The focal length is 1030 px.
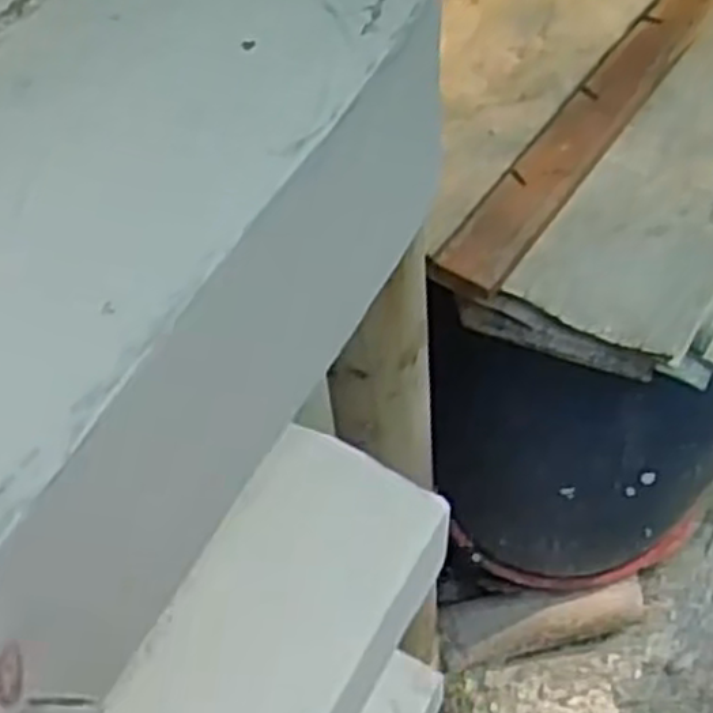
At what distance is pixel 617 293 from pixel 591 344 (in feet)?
0.158

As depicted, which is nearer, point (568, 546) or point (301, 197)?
point (301, 197)

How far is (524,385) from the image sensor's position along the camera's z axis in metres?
1.153

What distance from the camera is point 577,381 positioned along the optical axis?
108.7 centimetres

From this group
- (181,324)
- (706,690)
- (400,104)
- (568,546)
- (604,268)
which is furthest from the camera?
(706,690)

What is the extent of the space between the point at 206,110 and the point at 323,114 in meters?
0.025

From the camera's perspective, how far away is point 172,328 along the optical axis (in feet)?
0.640

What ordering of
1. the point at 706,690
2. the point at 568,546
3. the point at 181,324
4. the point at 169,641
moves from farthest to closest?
the point at 706,690, the point at 568,546, the point at 169,641, the point at 181,324

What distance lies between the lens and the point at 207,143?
0.218 m

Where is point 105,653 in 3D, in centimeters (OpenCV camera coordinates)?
(-5.4, 6.3, 22.1)

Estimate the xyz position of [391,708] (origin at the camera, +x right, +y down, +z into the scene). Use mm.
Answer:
(23, 236, 692)

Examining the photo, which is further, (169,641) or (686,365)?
(686,365)

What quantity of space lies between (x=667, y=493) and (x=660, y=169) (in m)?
0.474

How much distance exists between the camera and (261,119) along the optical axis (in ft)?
0.721

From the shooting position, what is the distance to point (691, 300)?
787 mm

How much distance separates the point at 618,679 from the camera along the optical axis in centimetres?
149.1

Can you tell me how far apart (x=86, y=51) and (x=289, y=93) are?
0.050 meters

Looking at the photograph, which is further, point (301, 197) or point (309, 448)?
point (309, 448)

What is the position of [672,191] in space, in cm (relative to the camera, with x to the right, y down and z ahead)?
(26.2, -13.7, 85.2)

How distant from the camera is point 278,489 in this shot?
1.567ft

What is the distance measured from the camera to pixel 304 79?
0.225 m

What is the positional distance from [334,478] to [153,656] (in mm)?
111

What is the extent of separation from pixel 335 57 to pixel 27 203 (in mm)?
73
